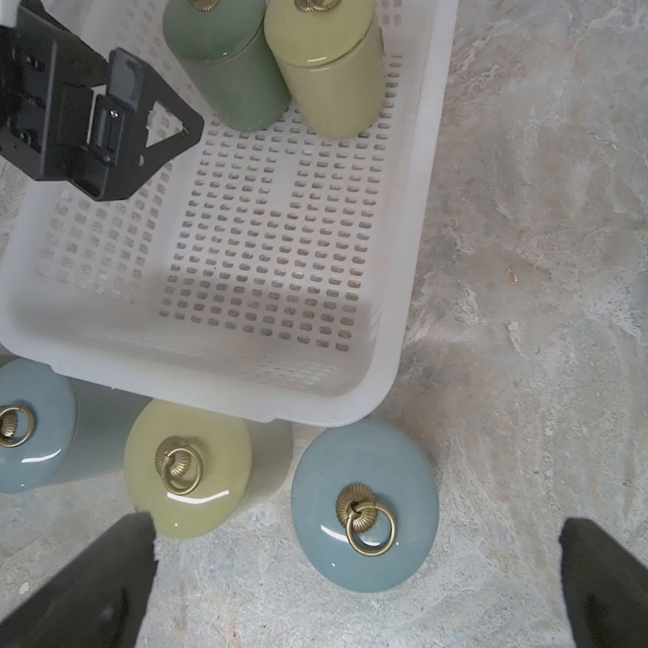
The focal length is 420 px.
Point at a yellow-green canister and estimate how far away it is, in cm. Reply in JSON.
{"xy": [320, 23], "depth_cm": 28.7}
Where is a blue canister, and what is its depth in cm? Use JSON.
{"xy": [366, 499], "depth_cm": 21.5}
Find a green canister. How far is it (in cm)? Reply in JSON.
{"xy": [215, 5], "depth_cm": 30.7}
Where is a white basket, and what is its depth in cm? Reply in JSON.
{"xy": [219, 293], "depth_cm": 36.4}
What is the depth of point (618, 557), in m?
0.080
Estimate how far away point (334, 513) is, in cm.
22.1
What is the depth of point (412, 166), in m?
0.243
